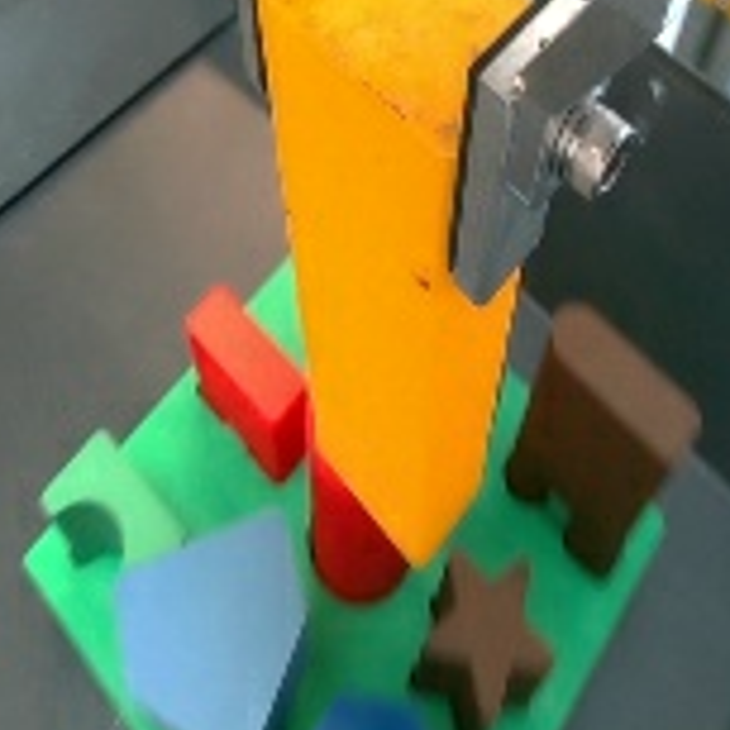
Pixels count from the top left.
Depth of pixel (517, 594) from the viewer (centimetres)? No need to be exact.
approximately 32 centimetres
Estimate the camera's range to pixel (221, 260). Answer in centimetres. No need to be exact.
approximately 50 centimetres
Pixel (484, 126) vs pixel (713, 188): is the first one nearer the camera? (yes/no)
yes
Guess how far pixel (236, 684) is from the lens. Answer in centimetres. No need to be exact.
approximately 25 centimetres
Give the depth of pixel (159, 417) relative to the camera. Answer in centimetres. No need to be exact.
approximately 40 centimetres
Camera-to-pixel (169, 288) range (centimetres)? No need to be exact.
approximately 49 centimetres
